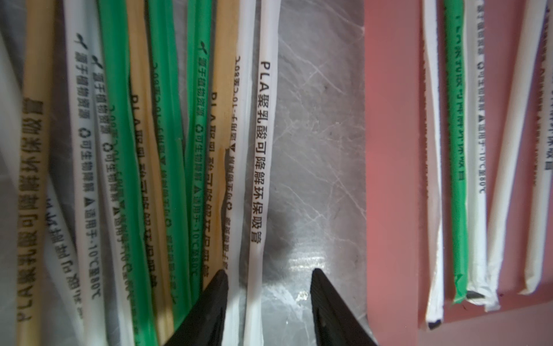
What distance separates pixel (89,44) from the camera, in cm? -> The depth is 8.9 cm.
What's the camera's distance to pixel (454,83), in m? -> Roughly 0.117 m.
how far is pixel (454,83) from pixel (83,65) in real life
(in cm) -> Close to 19.8 cm.
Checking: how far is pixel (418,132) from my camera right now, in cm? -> 12.1 cm or so.
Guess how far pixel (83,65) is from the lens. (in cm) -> The camera is 8.6 cm from pixel (83,65).
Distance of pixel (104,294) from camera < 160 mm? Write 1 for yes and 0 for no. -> 1
